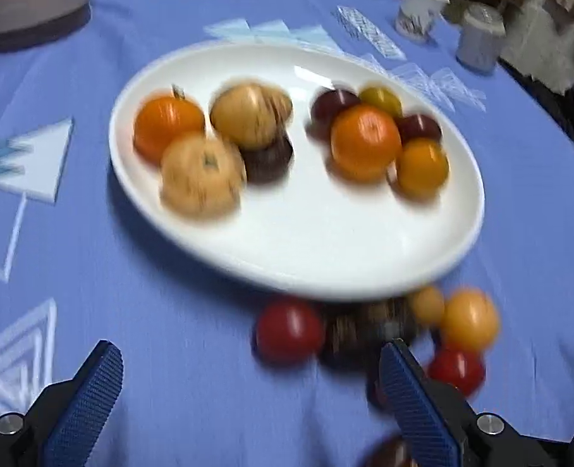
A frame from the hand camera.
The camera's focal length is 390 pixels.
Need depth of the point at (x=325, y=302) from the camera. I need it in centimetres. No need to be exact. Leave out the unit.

20

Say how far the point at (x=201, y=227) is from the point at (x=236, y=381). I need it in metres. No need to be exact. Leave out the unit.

0.08

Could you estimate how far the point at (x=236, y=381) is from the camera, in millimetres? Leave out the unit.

171

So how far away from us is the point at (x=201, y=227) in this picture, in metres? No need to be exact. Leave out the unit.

0.21

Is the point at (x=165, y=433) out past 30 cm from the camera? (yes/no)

No

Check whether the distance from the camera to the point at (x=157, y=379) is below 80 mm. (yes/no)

No

